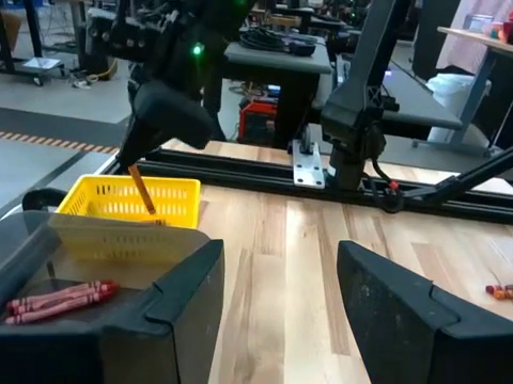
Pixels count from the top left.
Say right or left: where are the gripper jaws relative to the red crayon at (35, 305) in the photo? Right
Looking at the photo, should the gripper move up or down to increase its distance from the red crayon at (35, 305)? Up
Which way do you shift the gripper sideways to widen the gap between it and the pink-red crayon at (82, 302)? Right
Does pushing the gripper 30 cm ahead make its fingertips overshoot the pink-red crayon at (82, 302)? Yes
